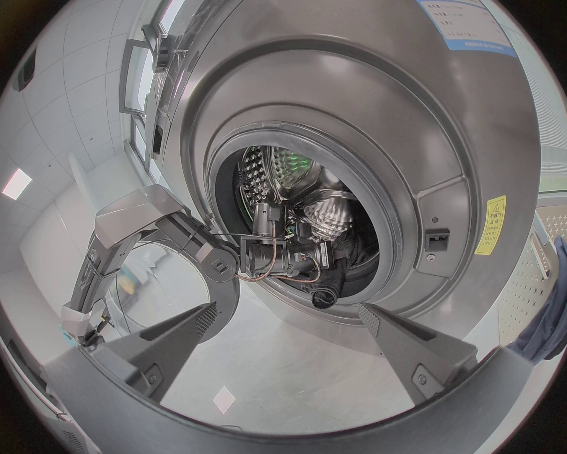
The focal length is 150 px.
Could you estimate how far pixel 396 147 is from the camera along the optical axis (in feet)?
0.273

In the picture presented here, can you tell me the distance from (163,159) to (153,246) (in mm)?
201

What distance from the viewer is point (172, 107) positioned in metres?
0.157

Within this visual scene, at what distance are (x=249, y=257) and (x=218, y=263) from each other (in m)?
0.046

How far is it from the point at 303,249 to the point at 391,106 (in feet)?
0.682

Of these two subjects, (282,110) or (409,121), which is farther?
(282,110)

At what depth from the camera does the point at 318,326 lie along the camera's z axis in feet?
1.265

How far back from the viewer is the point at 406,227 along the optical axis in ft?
0.364

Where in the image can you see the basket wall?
(532, 278)

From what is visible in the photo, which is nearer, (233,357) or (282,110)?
(282,110)

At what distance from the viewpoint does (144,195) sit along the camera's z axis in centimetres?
17.5

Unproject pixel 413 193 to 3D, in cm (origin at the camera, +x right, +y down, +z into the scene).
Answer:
(9.9, -2.5, 9.4)

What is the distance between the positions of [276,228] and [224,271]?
9.9 cm

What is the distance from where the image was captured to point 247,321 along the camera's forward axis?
68.1cm

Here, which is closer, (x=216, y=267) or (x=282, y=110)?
(x=282, y=110)

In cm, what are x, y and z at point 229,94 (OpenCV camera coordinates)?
(-5.4, -13.3, 11.9)

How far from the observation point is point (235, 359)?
51.3cm

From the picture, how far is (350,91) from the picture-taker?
75mm
